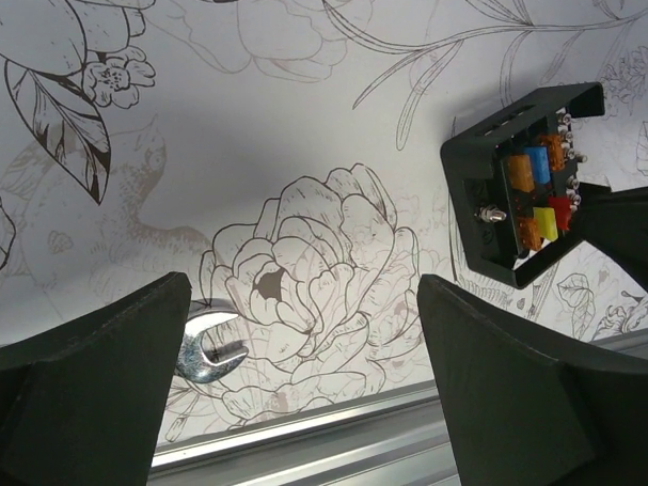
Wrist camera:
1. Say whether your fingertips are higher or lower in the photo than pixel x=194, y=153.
lower
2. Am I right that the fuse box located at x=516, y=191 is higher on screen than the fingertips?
yes
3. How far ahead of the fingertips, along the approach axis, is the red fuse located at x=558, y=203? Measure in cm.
7.5 centimeters
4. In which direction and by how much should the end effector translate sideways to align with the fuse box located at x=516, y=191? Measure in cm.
11.6 centimeters right
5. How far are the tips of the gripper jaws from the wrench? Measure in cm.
6.5 centimeters
